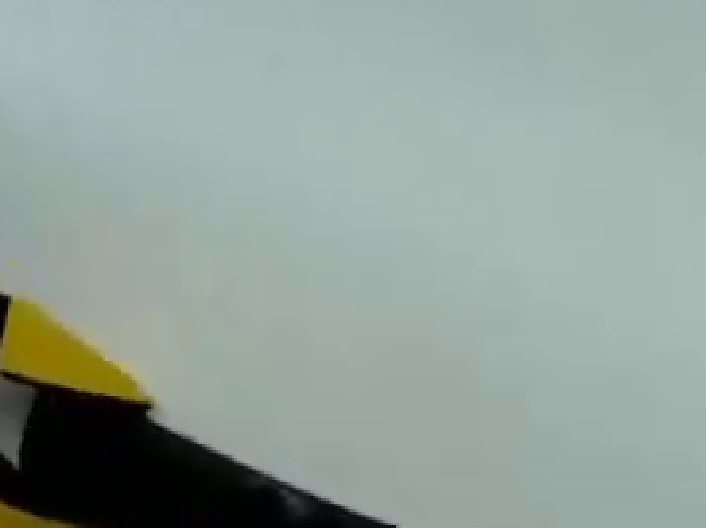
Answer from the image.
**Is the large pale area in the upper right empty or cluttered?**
empty

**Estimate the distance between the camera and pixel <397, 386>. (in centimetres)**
14.8 centimetres, roughly.

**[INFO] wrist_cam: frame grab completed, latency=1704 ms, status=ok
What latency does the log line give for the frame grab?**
1704 ms

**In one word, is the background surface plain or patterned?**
plain

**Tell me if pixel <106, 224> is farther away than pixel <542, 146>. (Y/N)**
Y.

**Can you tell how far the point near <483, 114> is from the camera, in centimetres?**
About 16.8 centimetres from the camera.

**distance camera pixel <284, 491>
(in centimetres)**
The depth is 12.8 centimetres.

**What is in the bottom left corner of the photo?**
a black and yellow object

